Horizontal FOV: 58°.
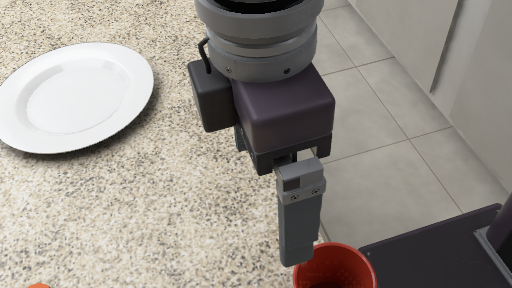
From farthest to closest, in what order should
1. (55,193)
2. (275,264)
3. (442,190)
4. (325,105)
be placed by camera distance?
(442,190) → (55,193) → (275,264) → (325,105)

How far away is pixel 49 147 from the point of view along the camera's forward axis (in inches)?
28.33

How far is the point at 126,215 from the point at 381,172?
117.2 cm

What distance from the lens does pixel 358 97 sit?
189.5 cm

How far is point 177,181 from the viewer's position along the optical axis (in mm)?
687

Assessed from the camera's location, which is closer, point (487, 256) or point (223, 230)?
point (223, 230)

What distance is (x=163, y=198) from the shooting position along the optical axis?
0.67 metres

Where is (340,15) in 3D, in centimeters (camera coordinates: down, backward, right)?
(-63.5, -227.8, 41.8)

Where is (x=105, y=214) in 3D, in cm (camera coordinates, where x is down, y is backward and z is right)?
(10.0, -65.5, -21.4)

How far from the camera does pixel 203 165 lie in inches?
27.72

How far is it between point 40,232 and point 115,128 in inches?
7.57

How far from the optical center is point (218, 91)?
26.7 centimetres

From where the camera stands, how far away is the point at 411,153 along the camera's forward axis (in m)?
1.69

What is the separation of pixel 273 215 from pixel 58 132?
38.7 centimetres

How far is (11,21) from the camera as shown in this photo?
3.249ft

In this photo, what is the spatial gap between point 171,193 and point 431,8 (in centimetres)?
130.4

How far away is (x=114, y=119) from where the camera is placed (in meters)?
0.76

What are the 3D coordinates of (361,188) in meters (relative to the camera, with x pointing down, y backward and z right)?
(0.154, -1.600, 0.366)

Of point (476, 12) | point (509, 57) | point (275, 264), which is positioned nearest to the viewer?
point (275, 264)

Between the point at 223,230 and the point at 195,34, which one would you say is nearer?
the point at 223,230

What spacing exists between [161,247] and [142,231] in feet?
0.13

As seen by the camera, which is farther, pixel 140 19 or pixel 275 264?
pixel 140 19

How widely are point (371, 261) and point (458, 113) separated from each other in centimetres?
73.6
